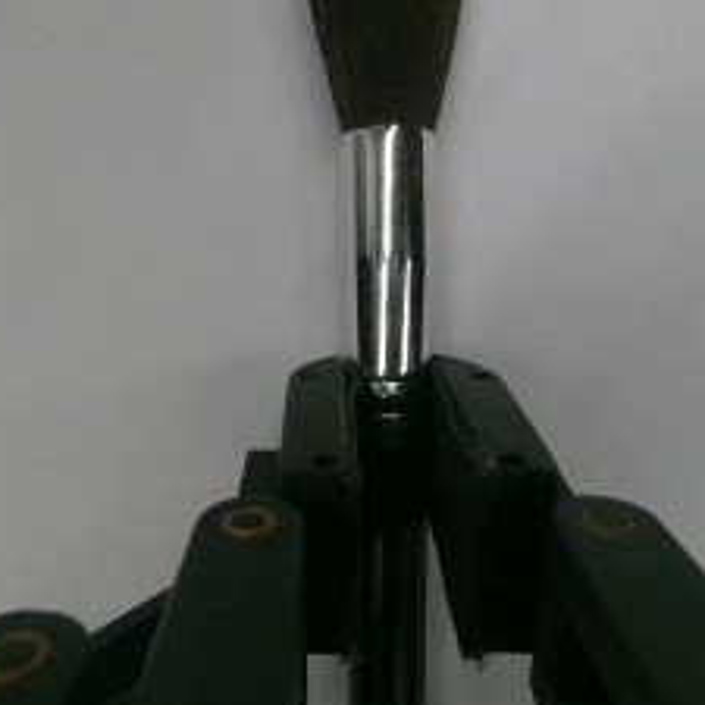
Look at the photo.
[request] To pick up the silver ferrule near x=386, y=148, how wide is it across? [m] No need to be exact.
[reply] 0.01 metres
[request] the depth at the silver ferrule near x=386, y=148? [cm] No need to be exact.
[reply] 9 centimetres
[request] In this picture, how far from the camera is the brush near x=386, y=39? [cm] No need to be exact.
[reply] 9 centimetres
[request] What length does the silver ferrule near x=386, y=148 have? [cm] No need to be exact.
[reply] 3 centimetres
